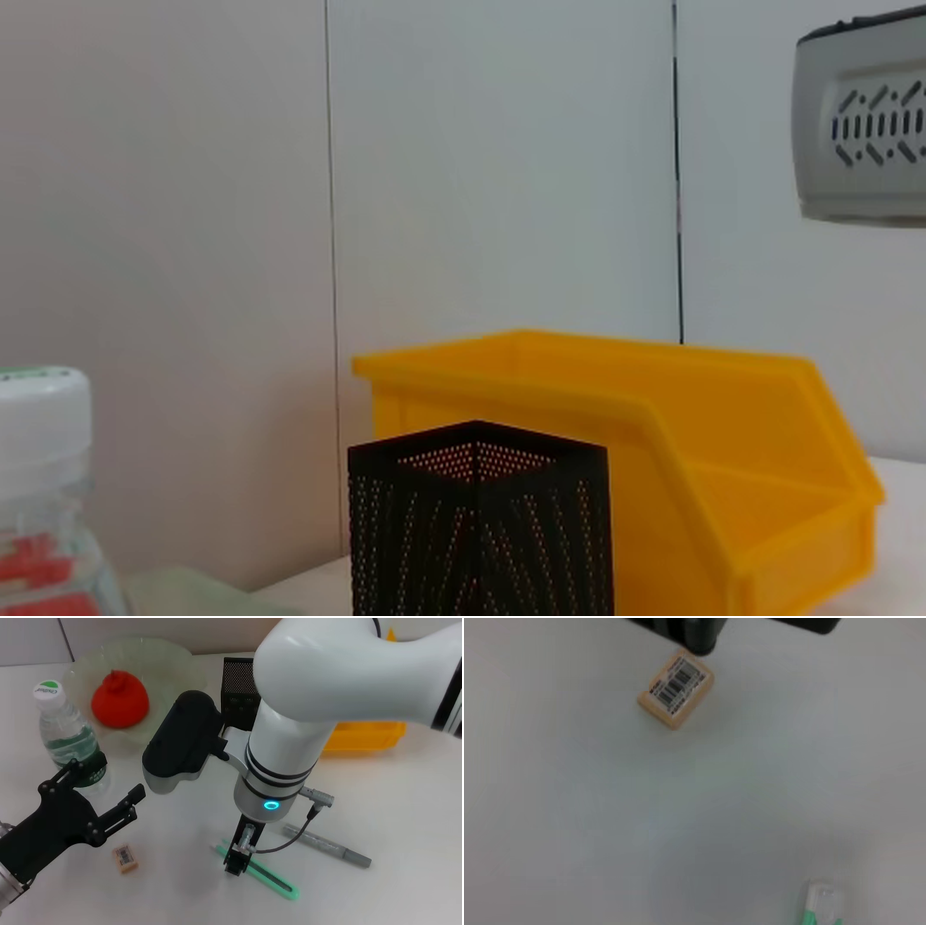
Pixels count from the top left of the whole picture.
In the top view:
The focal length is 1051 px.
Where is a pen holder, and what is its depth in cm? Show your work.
Position in the image: (478, 521)
Endpoints: (350, 518), (610, 518)
Size in pixels = 610 − 350 = 260 px
Actual size ≈ 9.5 cm
Distance = focal length × actual size / size in pixels = 1051 × 9.5 / 260 = 38.4 cm
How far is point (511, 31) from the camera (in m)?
0.739
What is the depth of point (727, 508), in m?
0.522
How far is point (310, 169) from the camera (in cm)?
60.4
